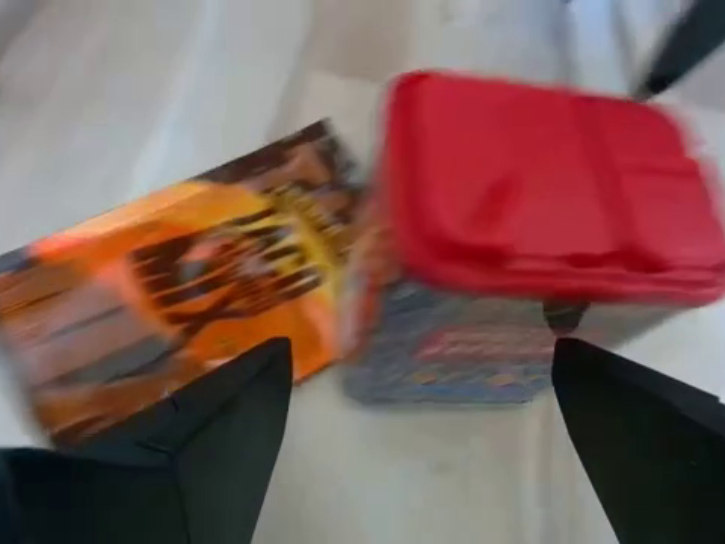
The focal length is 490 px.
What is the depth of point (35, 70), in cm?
19.1
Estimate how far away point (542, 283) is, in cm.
7.7
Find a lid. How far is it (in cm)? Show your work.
Pixel: (550, 194)
Endpoints: (381, 173), (716, 214)
Size in pixels = sqrt((716 - 381)^2 + (214 - 173)^2) = 337 px
Actual size: about 6.1 cm
Depth = focal length * actual size / size in pixels = 490 * 6.1 / 337 = 8.9 cm
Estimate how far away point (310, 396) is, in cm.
14.4
